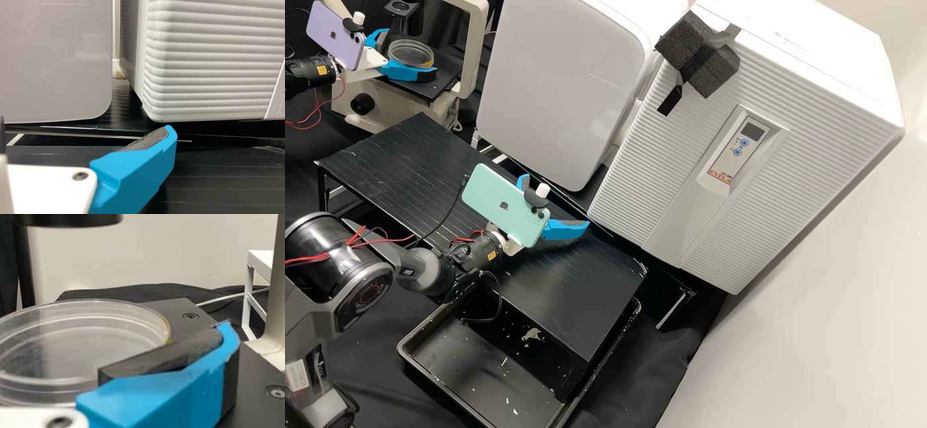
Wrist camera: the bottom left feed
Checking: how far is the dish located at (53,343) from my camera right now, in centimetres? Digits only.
18.5
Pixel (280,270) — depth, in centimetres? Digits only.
22.2
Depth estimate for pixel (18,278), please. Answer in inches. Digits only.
36.4
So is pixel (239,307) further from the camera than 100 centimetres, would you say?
no
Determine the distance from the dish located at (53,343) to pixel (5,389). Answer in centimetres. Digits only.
3.8
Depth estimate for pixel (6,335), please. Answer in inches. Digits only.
7.0
